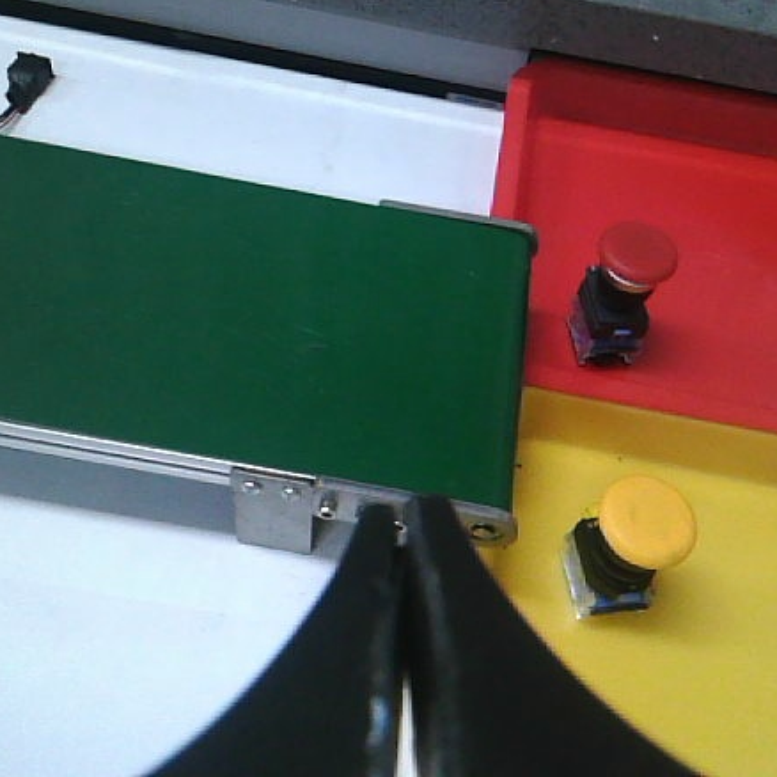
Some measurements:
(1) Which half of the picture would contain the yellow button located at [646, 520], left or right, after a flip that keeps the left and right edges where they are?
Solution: Right
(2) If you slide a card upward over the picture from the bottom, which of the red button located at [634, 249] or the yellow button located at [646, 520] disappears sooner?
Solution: The yellow button
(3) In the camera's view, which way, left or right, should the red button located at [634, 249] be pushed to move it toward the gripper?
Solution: Left
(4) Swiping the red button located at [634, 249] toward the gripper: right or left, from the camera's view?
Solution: Left
